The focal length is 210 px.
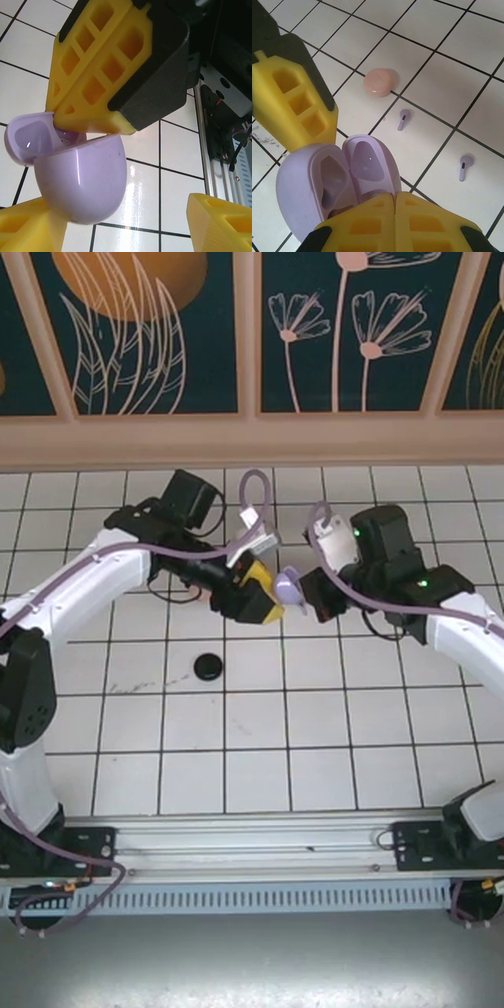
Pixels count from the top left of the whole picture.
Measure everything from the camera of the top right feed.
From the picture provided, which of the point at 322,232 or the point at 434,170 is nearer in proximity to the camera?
the point at 322,232

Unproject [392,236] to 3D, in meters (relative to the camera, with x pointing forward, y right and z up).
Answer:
(0.058, 0.004, -0.031)

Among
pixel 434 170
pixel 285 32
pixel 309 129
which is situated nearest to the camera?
pixel 309 129

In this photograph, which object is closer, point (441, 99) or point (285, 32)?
point (441, 99)

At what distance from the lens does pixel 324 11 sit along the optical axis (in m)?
0.454

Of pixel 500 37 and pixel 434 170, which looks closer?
pixel 434 170

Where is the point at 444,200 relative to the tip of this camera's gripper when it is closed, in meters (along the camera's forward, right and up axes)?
(0.162, 0.076, -0.059)

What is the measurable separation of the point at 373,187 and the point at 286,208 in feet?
0.120

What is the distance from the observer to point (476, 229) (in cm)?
5.9

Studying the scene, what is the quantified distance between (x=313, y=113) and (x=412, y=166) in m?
0.205

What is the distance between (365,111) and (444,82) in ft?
0.434

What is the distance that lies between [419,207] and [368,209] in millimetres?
18

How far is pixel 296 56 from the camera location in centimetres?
9.8

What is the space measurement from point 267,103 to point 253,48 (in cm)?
2.3

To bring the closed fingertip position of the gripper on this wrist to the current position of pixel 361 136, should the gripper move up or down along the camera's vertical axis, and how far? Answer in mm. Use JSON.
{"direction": "up", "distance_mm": 31}

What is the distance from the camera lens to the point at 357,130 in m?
0.324

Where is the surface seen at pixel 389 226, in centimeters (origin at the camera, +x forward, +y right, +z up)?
(6.3, 0.4, -3.1)

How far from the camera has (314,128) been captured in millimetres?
104

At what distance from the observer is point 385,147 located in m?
0.087

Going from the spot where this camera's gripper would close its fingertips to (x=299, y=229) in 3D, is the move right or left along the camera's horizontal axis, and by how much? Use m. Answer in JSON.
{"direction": "left", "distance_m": 0.039}

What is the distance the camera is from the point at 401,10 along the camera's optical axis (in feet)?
1.297

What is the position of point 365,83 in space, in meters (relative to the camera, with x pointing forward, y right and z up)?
(0.333, -0.020, 0.068)

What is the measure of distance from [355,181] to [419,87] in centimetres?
25.7

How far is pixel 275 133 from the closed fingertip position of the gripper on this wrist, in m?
0.071

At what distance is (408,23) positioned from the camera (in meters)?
0.379

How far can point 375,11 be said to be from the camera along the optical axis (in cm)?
41.3

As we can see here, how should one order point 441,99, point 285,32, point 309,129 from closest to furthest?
point 309,129 → point 441,99 → point 285,32
